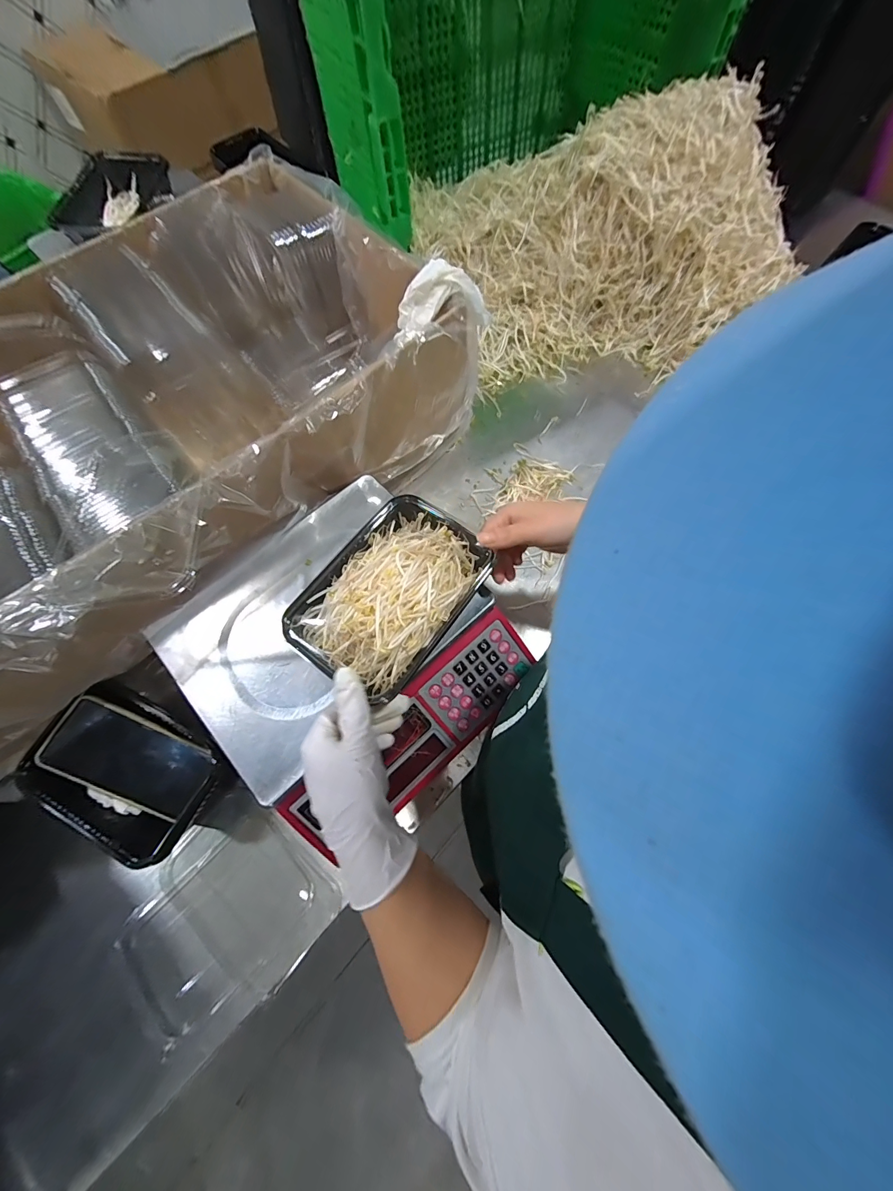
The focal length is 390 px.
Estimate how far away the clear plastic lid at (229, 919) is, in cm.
40.9
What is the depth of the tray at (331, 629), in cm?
35.6
